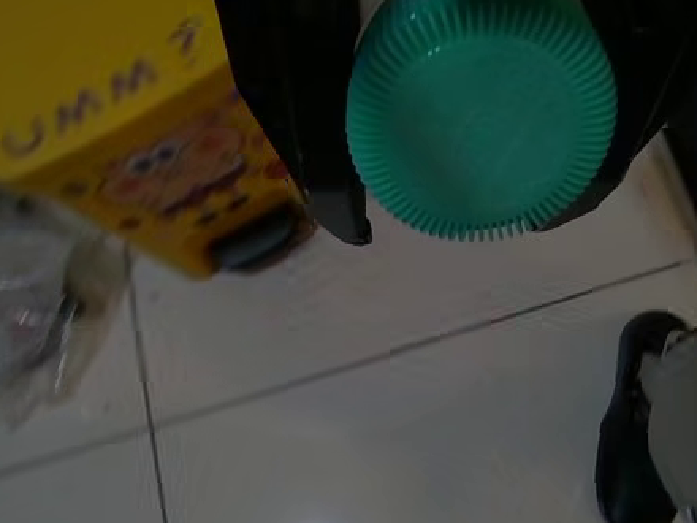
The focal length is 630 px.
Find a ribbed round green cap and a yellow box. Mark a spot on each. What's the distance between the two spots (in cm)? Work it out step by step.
Ribbed round green cap: pixel (482, 91), depth ≈ 6.7 cm
Yellow box: pixel (67, 43), depth ≈ 38.0 cm
Gap across the image ≈ 25.1 cm
Depth gap = 38.0 − 6.7 = 31.3 cm
Total distance = √(gap across the image² + depth gap²) = √(25.1² + 31.3²) = 40.1 cm
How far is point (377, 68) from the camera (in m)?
0.066
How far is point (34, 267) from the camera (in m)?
0.579
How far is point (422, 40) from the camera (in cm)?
6.4
